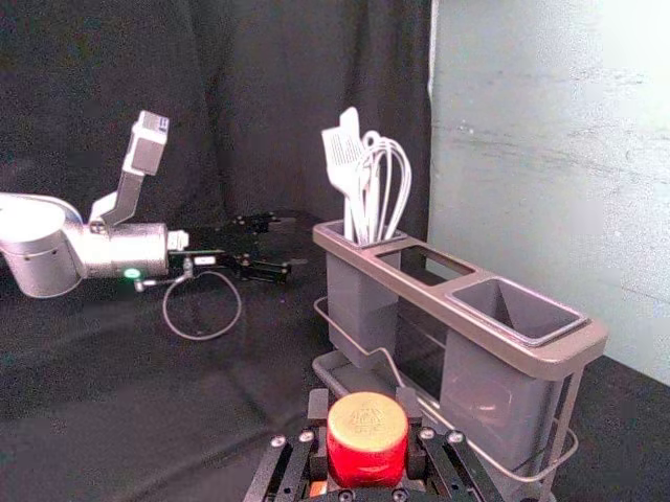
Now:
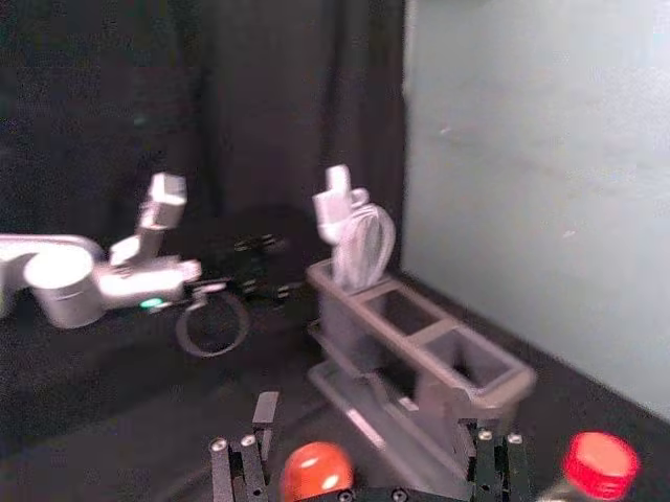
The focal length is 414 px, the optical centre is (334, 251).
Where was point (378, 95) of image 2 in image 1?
[399, 98]
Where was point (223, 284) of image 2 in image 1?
[216, 258]
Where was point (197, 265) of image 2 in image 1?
[186, 235]
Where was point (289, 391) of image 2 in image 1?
[287, 386]
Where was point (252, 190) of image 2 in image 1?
[265, 194]
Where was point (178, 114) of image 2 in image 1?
[190, 108]
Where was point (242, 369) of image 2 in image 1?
[233, 360]
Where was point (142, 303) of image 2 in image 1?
[123, 274]
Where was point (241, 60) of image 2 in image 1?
[257, 56]
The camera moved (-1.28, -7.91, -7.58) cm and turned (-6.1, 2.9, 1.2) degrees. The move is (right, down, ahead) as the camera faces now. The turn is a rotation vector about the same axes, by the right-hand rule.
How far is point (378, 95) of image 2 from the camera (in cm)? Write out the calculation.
In image 1: (399, 98)
Lens distortion: small
Without the rotation = (399, 98) rotated by (6.1, -2.9, -1.2) degrees = (376, 46)
Disparity in y = 46 − 95 = -49 px
Pixels from centre = 46 − 251 = -205 px
Depth = (focal length × move down − pixels from centre × move ahead) ÷ disparity = (414 × (-7.91) − (-205) × (-7.58)) ÷ (-49) = (-3274.74 − 1553.9) ÷ (-49) = -4828.64 ÷ (-49) = 98.5 cm
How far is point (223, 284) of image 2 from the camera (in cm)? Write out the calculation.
In image 1: (216, 258)
Lens distortion: small
Without the rotation = (216, 258) rotated by (6.1, -2.9, -1.2) degrees = (192, 216)
Disparity in y = 216 − 284 = -68 px
Pixels from centre = 216 − 251 = -35 px
Depth = (focal length × move down − pixels from centre × move ahead) ÷ disparity = (414 × (-7.91) − (-35) × (-7.58)) ÷ (-68) = (-3274.74 − 265.3) ÷ (-68) = -3540.04 ÷ (-68) = 52.1 cm
